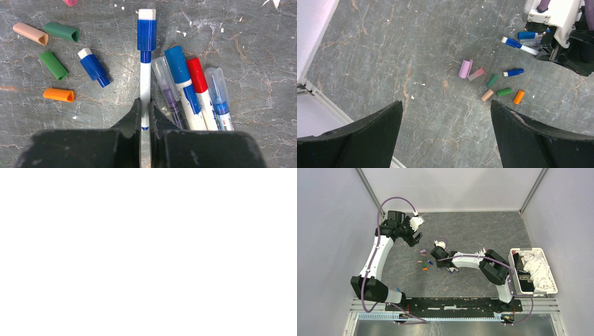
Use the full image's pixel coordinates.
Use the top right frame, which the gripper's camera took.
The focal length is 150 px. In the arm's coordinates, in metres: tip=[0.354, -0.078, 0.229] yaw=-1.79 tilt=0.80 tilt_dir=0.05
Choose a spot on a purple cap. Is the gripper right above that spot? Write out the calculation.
Purple cap: at (465, 68)
Spot straight below the gripper: (470, 81)
Gap right in the picture ≈ -0.010 m
Gap up in the picture ≈ 0.031 m
Picture right, in the arm's axes = (cos(yaw), sin(yaw)) = (cos(-1.79), sin(-1.79)) = (-0.217, -0.976)
Picture up, in the arm's axes = (-sin(yaw), cos(yaw)) = (0.976, -0.217)
Move = gap right * picture right + gap up * picture up = -0.010 * (-0.217, -0.976) + 0.031 * (0.976, -0.217) = (0.032, 0.003) m
Goal = tip + move = (0.354, -0.078) + (0.032, 0.003) = (0.386, -0.075) m
Distance to move = sqrt(0.032^2 + 0.003^2) = 0.032 m
Lined up (within 0.02 m)? 0.032 >= 0.02, so no
